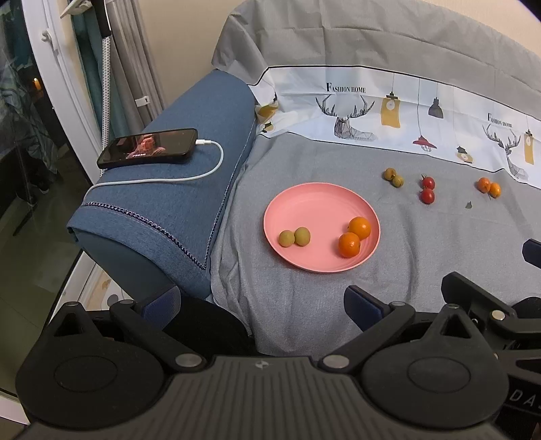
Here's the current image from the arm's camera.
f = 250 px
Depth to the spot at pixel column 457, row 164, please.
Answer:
20.9 inches.
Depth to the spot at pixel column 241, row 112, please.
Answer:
21.6 inches.
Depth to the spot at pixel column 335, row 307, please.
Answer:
13.4 inches.
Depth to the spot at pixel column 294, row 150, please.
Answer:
23.4 inches.
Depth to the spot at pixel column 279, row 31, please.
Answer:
22.6 inches.
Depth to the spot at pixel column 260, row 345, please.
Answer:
12.8 inches.
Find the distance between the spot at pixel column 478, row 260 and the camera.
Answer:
13.6 inches.
